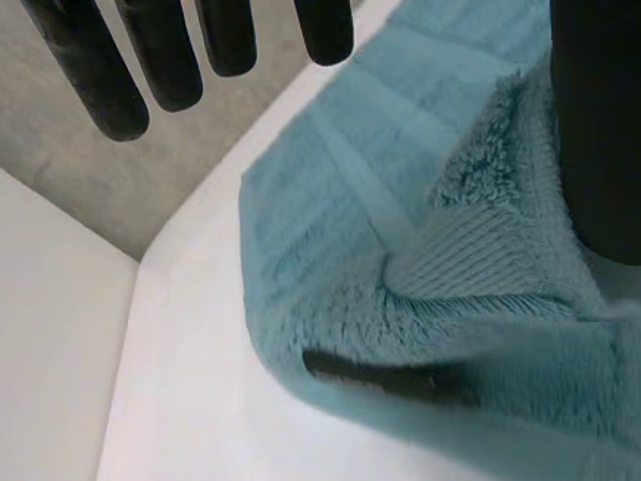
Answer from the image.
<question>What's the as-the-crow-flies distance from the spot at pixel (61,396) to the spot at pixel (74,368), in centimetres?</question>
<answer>3.3 centimetres</answer>
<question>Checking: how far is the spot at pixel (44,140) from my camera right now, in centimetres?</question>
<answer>59.1 centimetres</answer>
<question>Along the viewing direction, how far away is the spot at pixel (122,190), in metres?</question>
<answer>0.627 metres</answer>
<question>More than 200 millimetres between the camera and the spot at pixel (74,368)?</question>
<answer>Yes</answer>
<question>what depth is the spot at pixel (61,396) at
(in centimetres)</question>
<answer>40.1 centimetres</answer>
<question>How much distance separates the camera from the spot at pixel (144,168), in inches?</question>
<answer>24.5 inches</answer>
